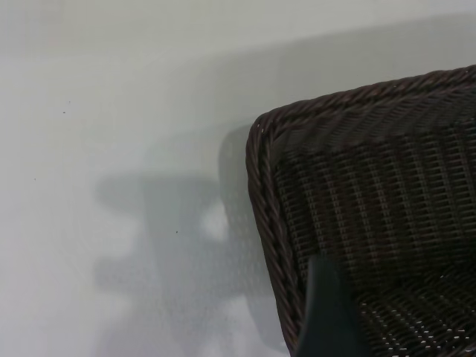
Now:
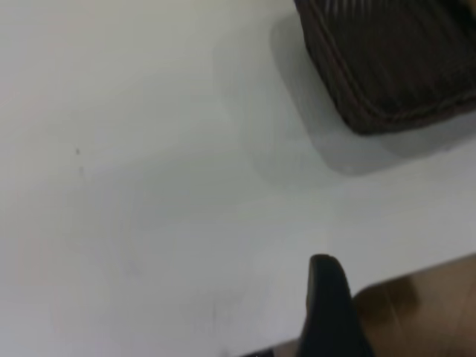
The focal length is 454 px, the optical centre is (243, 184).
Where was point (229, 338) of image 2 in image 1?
out of view
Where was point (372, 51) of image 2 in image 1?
[338, 199]
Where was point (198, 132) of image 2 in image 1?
[108, 275]
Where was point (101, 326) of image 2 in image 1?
out of view
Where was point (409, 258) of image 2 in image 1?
out of view
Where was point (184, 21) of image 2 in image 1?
[109, 106]
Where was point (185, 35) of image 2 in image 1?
[109, 129]
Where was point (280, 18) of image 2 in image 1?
[236, 124]
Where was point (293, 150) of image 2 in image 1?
[222, 313]
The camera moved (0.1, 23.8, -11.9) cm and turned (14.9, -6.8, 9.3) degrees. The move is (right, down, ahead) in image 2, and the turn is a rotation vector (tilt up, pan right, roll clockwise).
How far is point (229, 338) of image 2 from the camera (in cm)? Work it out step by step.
Match in image 1: out of view, so can't triangulate
Estimated depth ≈ 39.9 cm
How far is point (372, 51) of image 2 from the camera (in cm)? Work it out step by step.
Match in image 1: (338, 199)
Lens distortion: small
Without the rotation = (338, 199) rotated by (-14.9, 6.8, -9.3) degrees = (412, 301)
Disparity in y = 301 - 51 = 250 px
Pixels from centre = 301 - 184 = 117 px
Depth = (focal length × move down - pixels from centre × move ahead) / disparity = (454 × 23.8 - 117 × (-11.9)) / 250 = (10805.2 - (-1392.3)) / 250 = 12197.5 / 250 = 48.8 cm
